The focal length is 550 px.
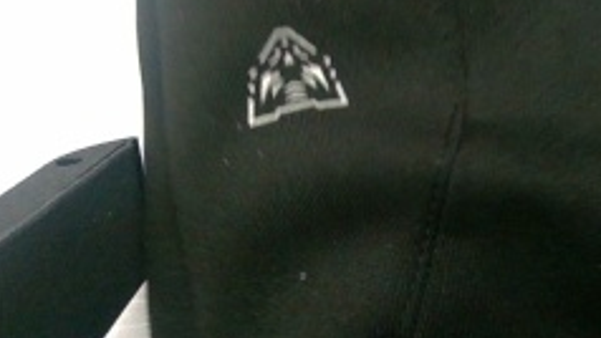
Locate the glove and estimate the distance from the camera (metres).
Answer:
(511, 182), 0.085 metres

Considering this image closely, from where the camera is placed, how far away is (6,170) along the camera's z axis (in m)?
0.11

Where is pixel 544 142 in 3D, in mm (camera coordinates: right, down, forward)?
(41, -4, 87)

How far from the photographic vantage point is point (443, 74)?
95mm

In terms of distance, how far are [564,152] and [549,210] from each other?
11mm

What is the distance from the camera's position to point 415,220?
0.282 ft

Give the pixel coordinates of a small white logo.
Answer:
(296,81)

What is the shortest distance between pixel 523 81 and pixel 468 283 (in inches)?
1.45

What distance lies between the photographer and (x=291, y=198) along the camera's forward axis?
0.295 ft

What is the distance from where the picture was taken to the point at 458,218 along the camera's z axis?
85mm

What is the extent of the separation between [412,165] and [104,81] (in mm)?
56

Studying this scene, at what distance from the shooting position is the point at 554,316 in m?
0.08

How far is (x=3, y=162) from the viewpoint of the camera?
0.11m

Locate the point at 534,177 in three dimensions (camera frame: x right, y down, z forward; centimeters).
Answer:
(3.8, 0.1, 8.5)

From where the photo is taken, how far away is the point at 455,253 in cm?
8.3
